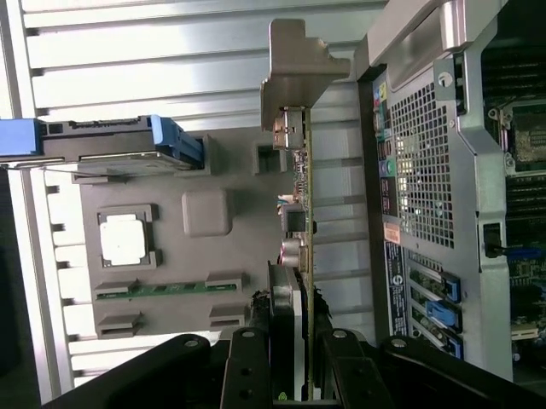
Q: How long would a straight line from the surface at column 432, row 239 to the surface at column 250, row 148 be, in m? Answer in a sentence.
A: Between the surface at column 432, row 239 and the surface at column 250, row 148, the distance is 0.191 meters.
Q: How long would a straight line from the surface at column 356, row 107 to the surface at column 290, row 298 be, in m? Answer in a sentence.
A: Between the surface at column 356, row 107 and the surface at column 290, row 298, the distance is 0.272 meters.
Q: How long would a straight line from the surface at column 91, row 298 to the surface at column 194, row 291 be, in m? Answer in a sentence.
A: Between the surface at column 91, row 298 and the surface at column 194, row 291, the distance is 0.115 meters.
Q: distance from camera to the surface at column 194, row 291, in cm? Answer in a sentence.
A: The surface at column 194, row 291 appears at a camera distance of 32.8 centimeters.
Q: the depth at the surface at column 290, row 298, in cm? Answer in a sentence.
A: In camera coordinates, the surface at column 290, row 298 has a depth of 12.9 centimeters.
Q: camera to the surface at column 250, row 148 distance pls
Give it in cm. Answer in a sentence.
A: In this image, the depth of the surface at column 250, row 148 is roughly 34.4 centimeters.
